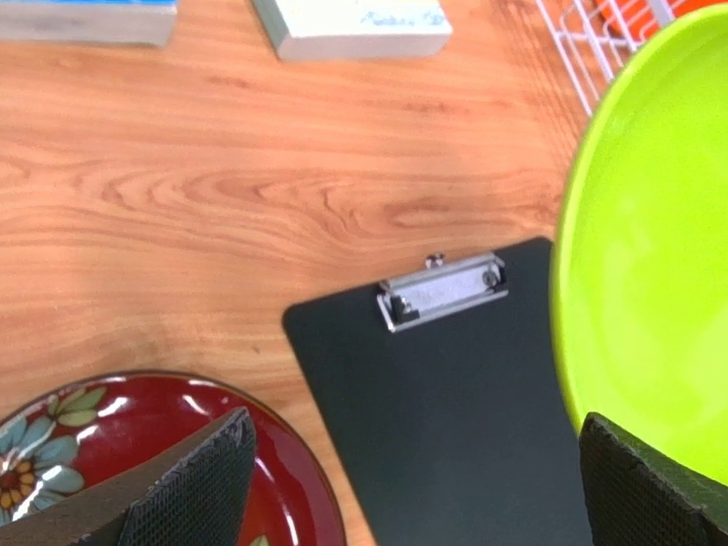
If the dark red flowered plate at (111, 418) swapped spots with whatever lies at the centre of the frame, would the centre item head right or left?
Left

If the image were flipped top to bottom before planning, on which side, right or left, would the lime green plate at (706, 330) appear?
Right

